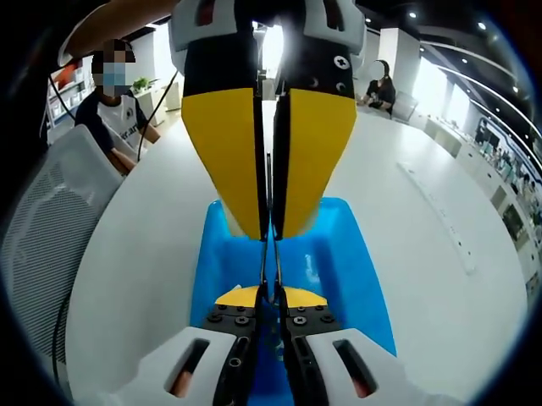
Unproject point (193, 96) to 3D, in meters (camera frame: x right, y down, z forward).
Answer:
(-0.022, -0.030, 0.039)

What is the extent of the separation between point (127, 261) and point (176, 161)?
0.206m

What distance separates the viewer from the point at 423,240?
184 millimetres

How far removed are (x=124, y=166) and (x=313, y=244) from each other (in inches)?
27.11

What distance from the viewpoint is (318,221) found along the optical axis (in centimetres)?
16.7

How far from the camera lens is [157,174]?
260 mm

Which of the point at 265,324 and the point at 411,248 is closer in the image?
the point at 265,324

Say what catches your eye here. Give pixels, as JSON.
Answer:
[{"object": "tweezers", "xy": [270, 257]}]

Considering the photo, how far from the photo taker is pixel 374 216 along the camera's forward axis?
0.703 feet

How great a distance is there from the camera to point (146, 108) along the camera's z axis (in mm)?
2059

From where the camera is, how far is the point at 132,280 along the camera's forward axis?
0.133 meters

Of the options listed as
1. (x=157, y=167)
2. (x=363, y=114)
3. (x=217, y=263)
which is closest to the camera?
(x=217, y=263)

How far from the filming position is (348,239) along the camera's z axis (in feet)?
0.456

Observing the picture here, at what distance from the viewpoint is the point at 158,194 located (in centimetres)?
22.6

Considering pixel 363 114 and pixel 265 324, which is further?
pixel 363 114

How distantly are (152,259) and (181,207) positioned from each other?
0.079 metres

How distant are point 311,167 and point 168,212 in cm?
21.1

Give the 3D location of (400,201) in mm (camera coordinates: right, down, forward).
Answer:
(208, -8, 239)
